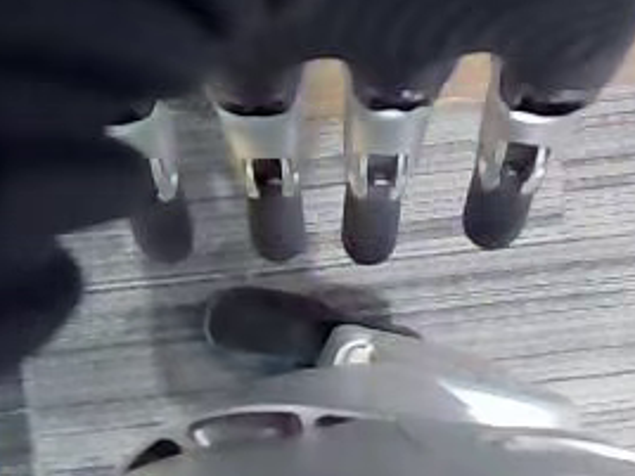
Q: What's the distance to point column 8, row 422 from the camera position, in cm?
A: 61.8 cm
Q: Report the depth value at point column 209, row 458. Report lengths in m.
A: 0.155 m
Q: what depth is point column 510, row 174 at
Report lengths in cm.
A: 17.6 cm
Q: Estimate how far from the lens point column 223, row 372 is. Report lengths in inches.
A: 24.3 in
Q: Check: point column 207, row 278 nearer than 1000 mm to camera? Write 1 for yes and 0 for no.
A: 1
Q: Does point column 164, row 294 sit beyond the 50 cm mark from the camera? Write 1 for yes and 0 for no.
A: 1
